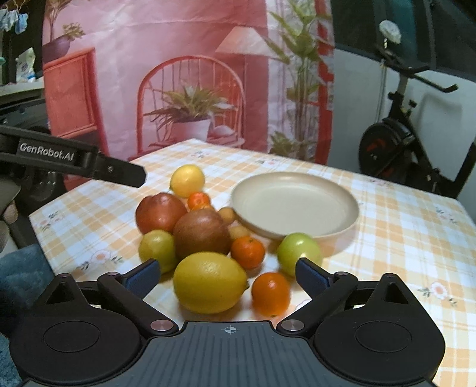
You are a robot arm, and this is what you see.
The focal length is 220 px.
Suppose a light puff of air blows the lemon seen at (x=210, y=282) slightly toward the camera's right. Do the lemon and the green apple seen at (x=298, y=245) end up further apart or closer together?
closer together
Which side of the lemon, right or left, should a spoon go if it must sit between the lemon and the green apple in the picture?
right
